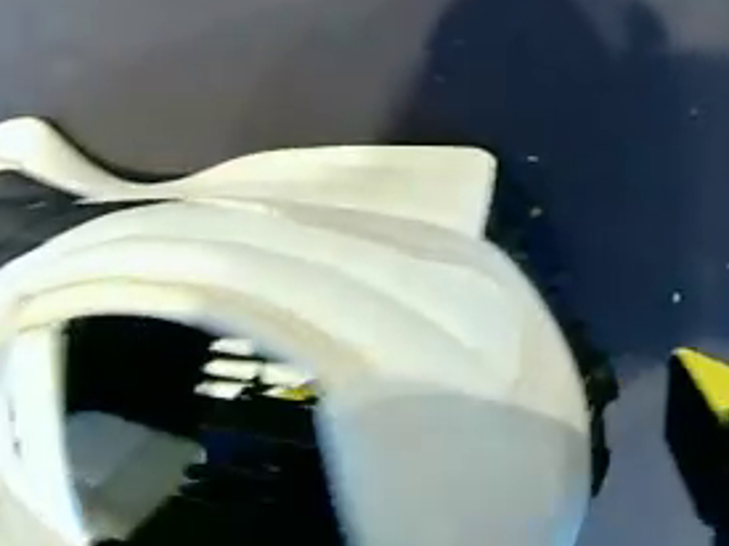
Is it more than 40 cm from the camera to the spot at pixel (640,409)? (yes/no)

no

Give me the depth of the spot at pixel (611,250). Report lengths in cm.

14.5 cm

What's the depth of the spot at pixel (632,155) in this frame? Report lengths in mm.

136 mm

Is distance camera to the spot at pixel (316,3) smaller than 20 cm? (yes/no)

yes

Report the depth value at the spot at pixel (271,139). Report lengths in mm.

156 mm

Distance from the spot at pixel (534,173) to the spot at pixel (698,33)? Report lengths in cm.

6.1 cm

